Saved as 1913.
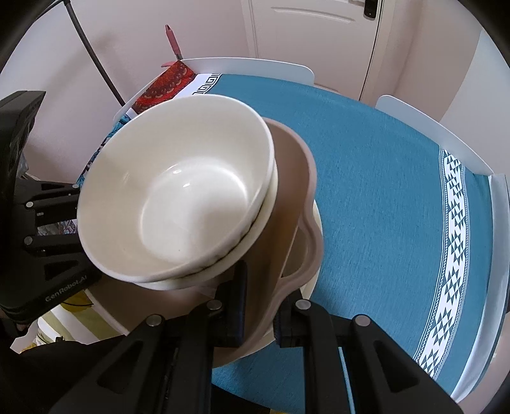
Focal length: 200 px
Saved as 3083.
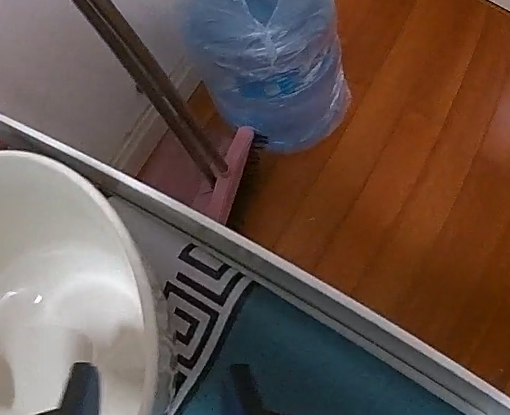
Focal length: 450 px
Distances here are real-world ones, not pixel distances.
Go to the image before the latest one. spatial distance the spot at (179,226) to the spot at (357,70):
1.209 metres.
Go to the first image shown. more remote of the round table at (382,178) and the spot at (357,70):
The spot at (357,70).
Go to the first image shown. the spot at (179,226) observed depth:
0.115 metres.
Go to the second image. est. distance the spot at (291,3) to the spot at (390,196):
0.409 metres.
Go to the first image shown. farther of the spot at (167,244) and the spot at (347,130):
The spot at (347,130).
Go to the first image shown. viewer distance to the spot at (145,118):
0.095 metres.
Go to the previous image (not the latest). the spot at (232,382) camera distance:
0.111 metres.
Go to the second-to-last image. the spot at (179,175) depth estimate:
0.124 metres.
